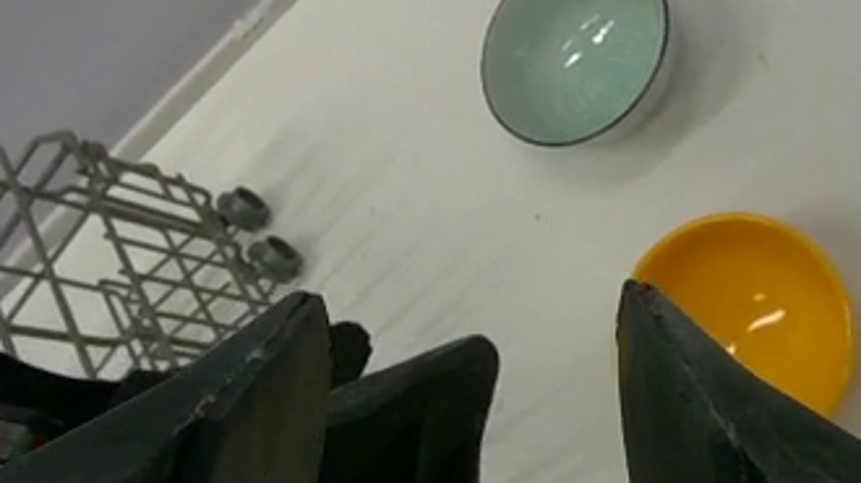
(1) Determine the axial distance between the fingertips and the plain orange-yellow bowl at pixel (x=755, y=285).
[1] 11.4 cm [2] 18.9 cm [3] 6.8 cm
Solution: 2
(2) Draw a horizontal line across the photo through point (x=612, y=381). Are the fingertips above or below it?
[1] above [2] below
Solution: 1
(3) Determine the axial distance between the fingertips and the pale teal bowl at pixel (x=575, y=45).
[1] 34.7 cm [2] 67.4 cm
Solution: 1
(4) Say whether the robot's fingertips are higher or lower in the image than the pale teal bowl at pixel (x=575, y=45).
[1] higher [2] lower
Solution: 2
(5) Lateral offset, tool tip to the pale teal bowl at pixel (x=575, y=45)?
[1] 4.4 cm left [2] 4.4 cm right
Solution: 2
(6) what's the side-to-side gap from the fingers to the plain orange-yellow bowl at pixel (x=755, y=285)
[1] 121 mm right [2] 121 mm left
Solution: 1
